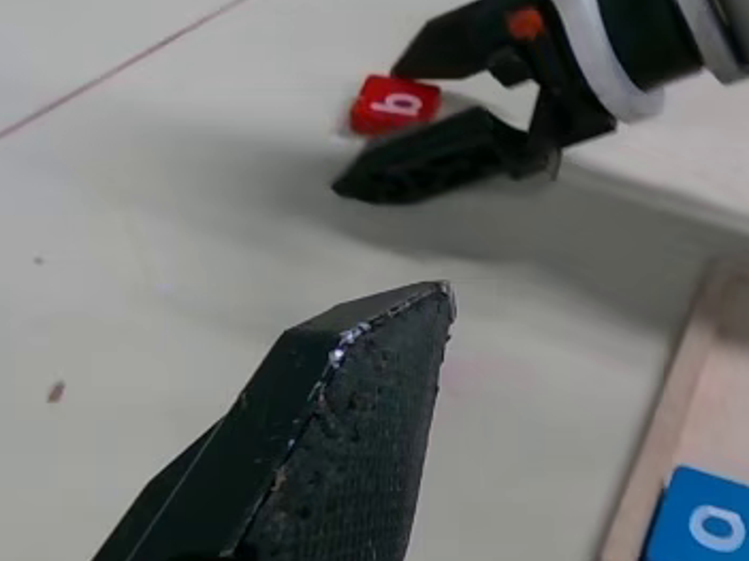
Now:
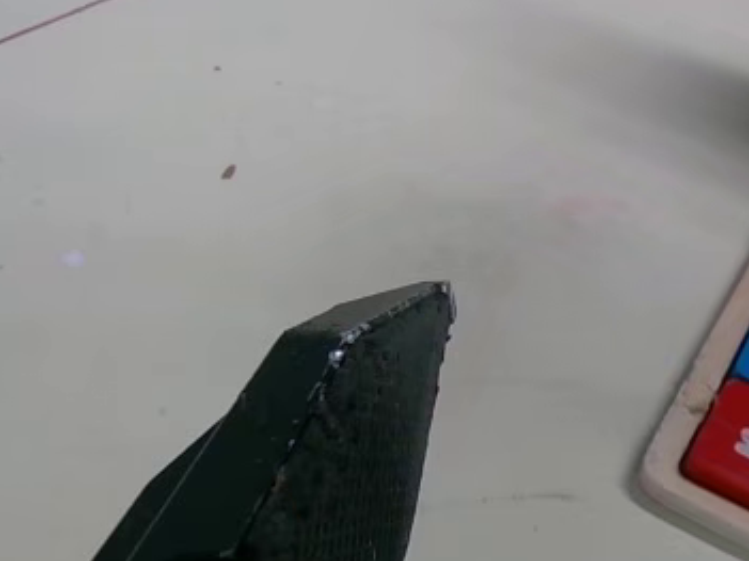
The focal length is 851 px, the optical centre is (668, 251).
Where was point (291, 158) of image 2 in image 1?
[137, 370]
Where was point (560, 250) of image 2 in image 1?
[448, 434]
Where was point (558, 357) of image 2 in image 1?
out of view
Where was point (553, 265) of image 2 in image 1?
[442, 455]
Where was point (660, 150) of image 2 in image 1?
[550, 290]
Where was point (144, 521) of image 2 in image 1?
on the gripper
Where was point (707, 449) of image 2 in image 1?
out of view
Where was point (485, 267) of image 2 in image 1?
hidden
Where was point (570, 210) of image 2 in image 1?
[457, 381]
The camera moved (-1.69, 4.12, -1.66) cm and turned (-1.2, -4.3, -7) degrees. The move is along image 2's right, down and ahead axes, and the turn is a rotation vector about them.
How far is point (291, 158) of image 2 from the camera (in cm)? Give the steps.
Same point in image 1: (137, 370)
Lens distortion: too large to triangulate
Estimated depth ≈ 27.1 cm
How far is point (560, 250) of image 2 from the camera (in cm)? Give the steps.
Same point in image 1: (448, 434)
Lens distortion: small
With the camera's turn undone = (448, 434) rotated by (1.2, 4.3, 7) degrees = (497, 389)
Shift in y = 389 − 250 = 139 px
Pixels from centre = 389 − 251 = 138 px
Depth = (focal length × move down − pixels from centre × move ahead) ÷ shift = (851 × 4.12 − 138 × (-1.66)) ÷ 139 = (3506.12 − (-229.08)) ÷ 139 = 3735.2 ÷ 139 = 26.9 cm
